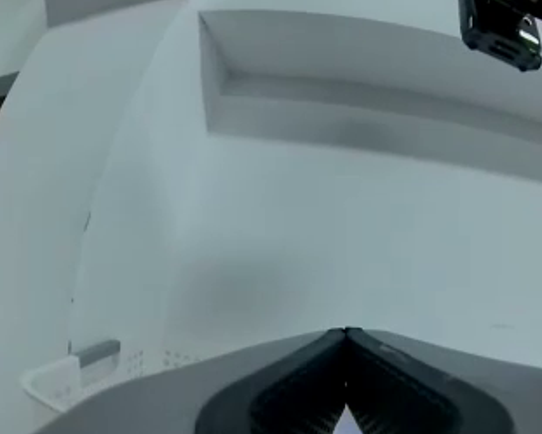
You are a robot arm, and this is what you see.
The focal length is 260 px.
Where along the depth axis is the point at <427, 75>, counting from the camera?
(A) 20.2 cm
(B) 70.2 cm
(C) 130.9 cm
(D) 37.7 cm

D

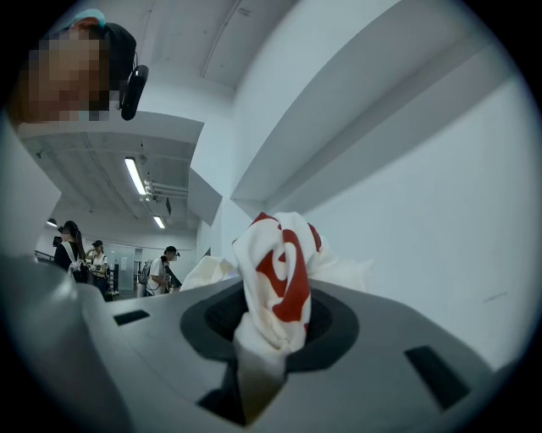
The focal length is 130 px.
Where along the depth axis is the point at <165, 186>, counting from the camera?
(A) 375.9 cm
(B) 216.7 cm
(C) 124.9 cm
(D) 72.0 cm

B

